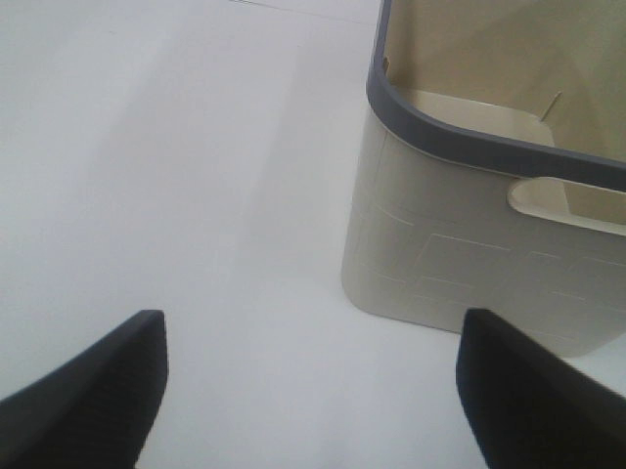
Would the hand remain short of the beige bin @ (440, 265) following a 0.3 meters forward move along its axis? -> No
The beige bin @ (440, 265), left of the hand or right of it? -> Right
